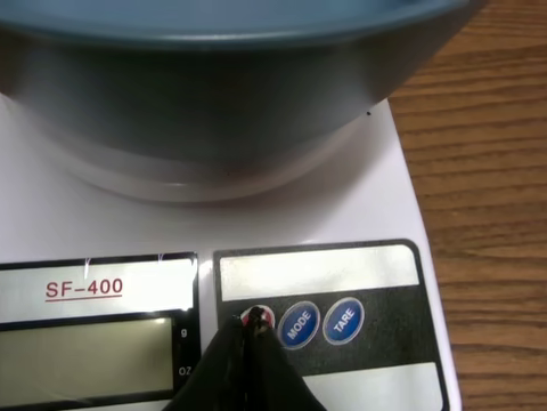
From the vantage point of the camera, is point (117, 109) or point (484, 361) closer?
point (117, 109)

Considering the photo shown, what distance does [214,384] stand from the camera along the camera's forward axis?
0.202 feet

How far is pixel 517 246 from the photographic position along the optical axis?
0.517 feet

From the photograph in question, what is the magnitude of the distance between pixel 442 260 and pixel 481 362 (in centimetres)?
3.8

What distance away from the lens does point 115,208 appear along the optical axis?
0.382ft

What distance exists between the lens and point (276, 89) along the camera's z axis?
0.200 feet

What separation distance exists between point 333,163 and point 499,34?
6.08 inches

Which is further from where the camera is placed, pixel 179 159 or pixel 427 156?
pixel 427 156

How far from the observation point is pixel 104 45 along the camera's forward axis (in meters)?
0.046

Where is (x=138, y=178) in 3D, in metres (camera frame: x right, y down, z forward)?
(-0.041, -0.008, 0.110)

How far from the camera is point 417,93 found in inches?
7.33

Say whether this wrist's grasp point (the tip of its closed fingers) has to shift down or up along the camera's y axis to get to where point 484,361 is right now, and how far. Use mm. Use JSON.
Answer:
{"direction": "down", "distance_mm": 22}

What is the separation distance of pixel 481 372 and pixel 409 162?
0.086 m

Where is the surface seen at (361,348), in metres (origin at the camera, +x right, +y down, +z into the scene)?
(0.027, 0.044, 0.115)

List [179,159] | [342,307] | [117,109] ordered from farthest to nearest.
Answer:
[342,307], [179,159], [117,109]

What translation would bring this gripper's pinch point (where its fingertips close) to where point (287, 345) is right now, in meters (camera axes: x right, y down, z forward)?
(0.011, 0.008, 0.017)

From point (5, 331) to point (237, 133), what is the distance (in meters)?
0.089

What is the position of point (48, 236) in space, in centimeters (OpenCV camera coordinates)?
(-7.0, 1.0, 11.1)

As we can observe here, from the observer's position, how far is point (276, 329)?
113 mm

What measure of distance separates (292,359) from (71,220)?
8.1 centimetres

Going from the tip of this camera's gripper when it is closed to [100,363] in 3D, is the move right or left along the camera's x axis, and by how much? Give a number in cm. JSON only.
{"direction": "left", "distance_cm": 4.3}

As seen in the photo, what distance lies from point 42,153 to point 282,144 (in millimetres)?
83

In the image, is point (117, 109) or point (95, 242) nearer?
point (117, 109)

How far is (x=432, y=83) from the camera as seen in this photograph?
0.624 feet

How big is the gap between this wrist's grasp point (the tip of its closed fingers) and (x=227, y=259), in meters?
0.028

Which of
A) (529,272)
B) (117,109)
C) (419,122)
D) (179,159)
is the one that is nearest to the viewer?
(117,109)

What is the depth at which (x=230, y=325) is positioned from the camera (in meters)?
0.086
